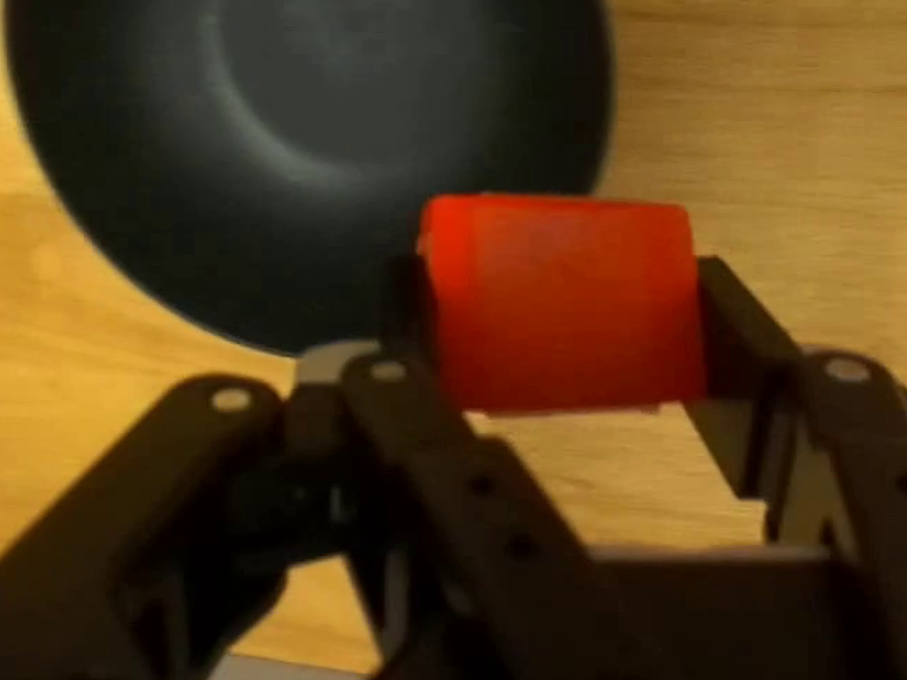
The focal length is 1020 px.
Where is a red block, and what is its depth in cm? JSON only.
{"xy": [569, 300], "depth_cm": 15.2}
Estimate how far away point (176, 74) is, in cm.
34.5
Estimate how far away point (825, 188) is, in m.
0.318
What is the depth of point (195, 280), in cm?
31.7
